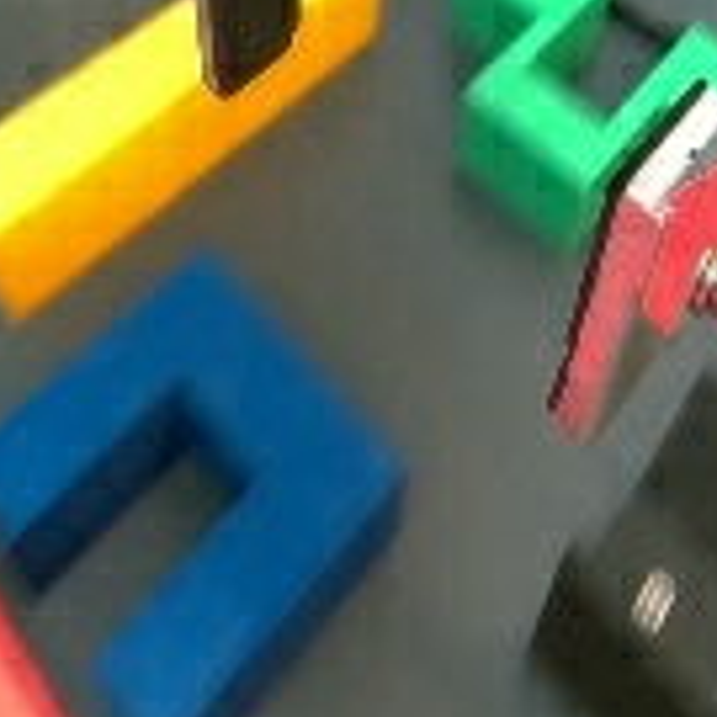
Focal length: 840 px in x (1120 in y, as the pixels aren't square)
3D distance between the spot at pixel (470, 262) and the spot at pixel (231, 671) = 17 cm.
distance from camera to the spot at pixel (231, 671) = 23 cm.
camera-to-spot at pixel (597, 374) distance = 13 cm.
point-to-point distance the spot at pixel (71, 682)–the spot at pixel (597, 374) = 19 cm.
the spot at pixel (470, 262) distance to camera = 34 cm.
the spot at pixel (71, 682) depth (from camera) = 25 cm.
